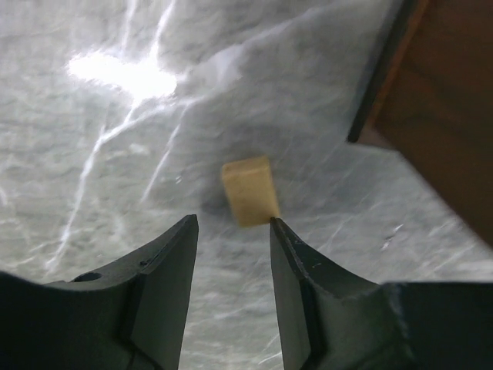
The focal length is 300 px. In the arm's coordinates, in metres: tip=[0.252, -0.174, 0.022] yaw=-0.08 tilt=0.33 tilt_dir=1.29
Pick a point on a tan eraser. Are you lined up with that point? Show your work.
Tan eraser: at (247, 179)
Going straight down, the gripper lands at: (233, 222)
Offset right in the picture ≈ 0.006 m
Offset up in the picture ≈ 0.025 m
Picture right, in the arm's axes = (cos(yaw), sin(yaw)) = (cos(-0.08), sin(-0.08)) = (0.997, -0.080)
Picture up, in the arm's axes = (-sin(yaw), cos(yaw)) = (0.080, 0.997)
Move = offset right * picture right + offset up * picture up = 0.006 * (0.997, -0.080) + 0.025 * (0.080, 0.997) = (0.008, 0.024) m
New position = tip + move = (0.252, -0.174) + (0.008, 0.024) = (0.260, -0.150) m
Length of the move = sqrt(0.008^2 + 0.024^2) = 0.025 m
Lined up (within 0.02 m)? 0.025 >= 0.02, so no
